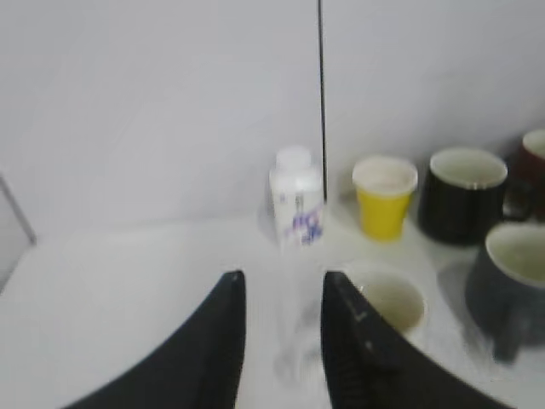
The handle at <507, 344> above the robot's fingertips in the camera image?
No

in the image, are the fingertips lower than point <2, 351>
No

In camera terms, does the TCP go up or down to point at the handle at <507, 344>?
Down

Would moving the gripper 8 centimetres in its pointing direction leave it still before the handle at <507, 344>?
Yes

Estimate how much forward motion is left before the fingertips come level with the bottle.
~33.4 centimetres

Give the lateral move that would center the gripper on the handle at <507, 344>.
Right by 18.9 centimetres

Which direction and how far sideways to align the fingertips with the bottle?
Right by 2.1 centimetres

